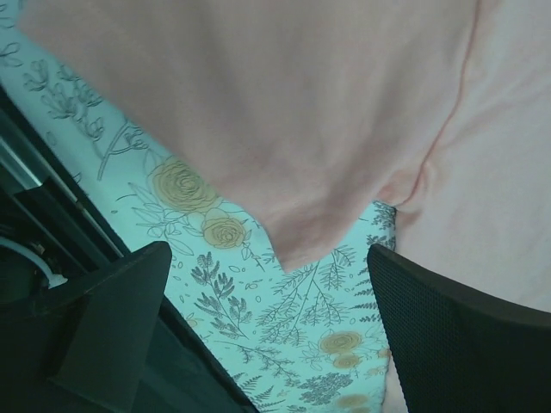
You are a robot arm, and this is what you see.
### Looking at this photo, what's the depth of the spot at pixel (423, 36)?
145 mm

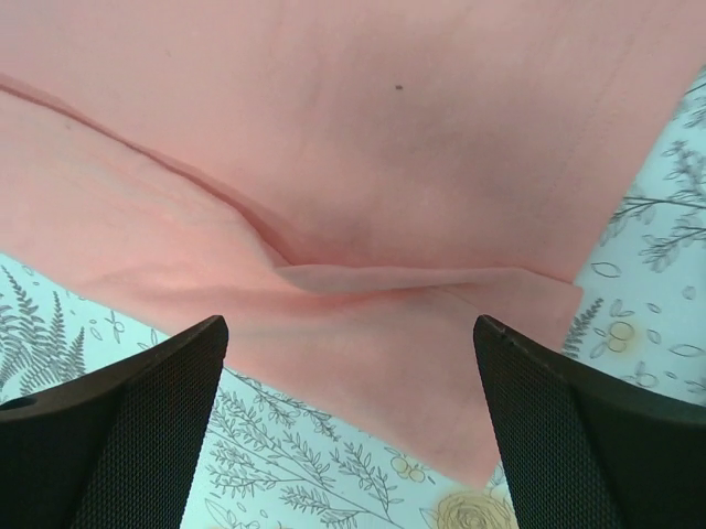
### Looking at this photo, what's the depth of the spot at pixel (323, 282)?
204 mm

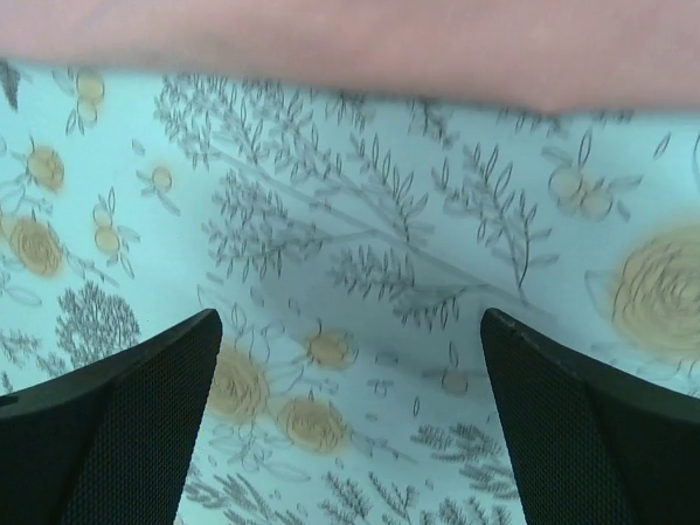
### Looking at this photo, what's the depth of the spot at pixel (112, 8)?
157 mm

